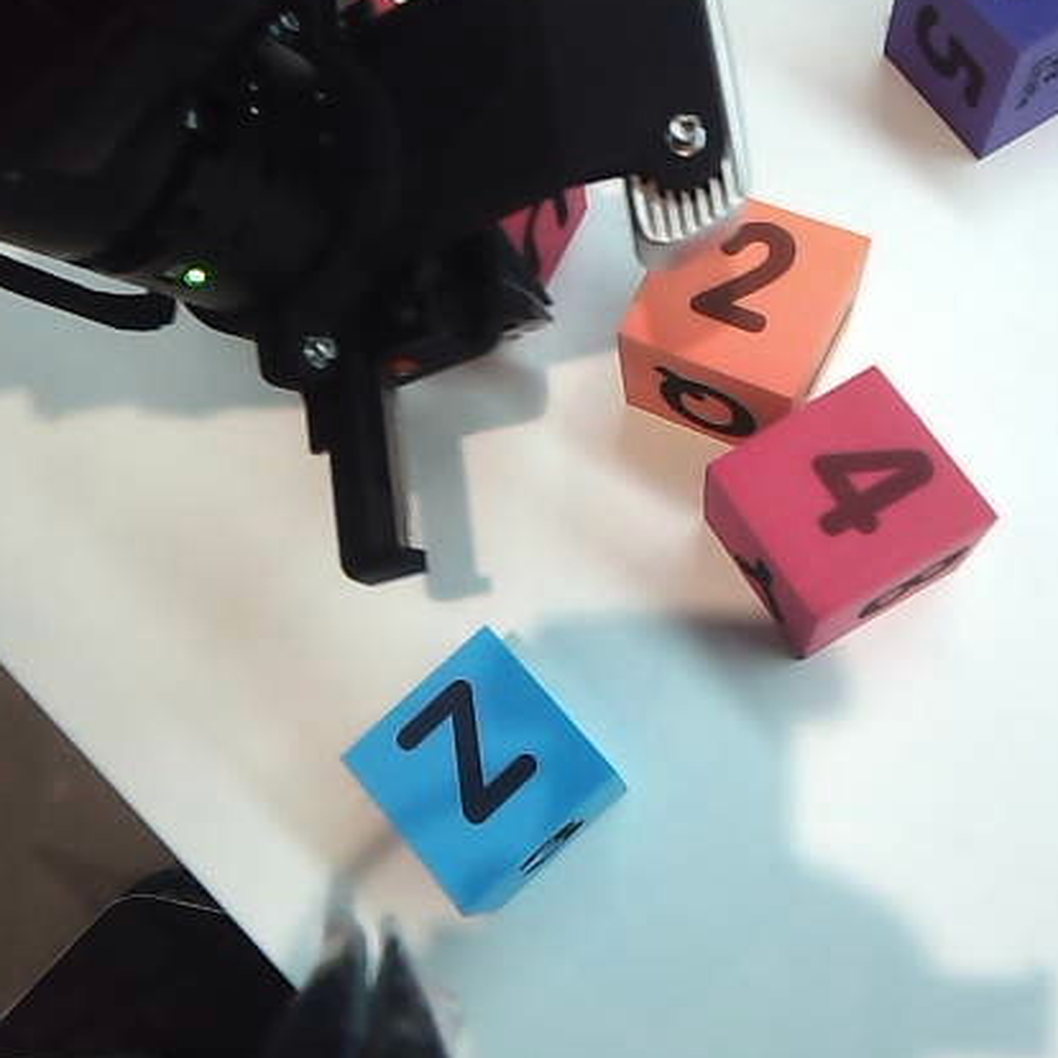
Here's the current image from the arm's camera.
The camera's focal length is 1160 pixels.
[request] Suppose the orange block at column 727, row 336 is pushed on its left side, camera view. Does it slide toward the purple cube at column 1020, row 3?
[reply] yes
[request] In a list sorted by decreasing x-coordinate, would an object exactly at the image centre come before or after the orange block at column 727, row 336?
[reply] after
[request] Sweeping your gaze down the frame from its upper edge, which would you notice first, the orange block at column 727, row 336 or the purple cube at column 1020, row 3?
[reply] the purple cube
